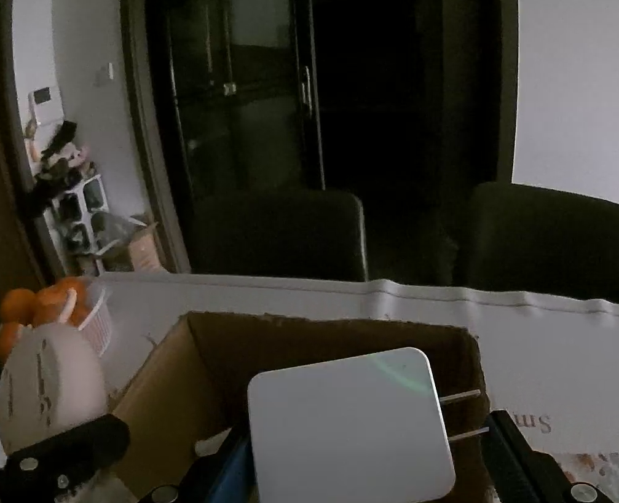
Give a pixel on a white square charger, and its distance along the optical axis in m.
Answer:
(348, 436), 0.087 m

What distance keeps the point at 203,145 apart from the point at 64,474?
1.690m

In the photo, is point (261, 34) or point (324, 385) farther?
point (261, 34)

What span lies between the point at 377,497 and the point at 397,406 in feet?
0.080

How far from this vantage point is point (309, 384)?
9.8cm

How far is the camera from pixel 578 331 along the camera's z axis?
16.29 inches

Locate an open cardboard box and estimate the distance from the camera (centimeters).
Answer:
[163,387], 26.4 centimeters

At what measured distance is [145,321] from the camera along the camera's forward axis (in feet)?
1.922

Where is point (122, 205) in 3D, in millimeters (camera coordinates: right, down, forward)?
(-960, -268, 1767)

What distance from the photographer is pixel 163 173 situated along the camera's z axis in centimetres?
170.2

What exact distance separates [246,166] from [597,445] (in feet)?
5.184

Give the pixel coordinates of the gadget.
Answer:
(47,387)

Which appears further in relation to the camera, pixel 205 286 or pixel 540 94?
pixel 540 94

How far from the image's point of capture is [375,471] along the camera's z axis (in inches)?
3.21

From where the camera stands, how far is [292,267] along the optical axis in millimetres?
682

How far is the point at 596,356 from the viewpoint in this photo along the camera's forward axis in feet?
1.201

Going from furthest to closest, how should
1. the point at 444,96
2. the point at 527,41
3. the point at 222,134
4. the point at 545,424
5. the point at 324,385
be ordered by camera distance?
1. the point at 222,134
2. the point at 444,96
3. the point at 527,41
4. the point at 545,424
5. the point at 324,385

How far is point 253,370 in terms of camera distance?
1.002 ft

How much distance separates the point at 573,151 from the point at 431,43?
65.1 cm

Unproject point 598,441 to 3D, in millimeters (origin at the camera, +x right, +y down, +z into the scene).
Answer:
(287, 182, 261)
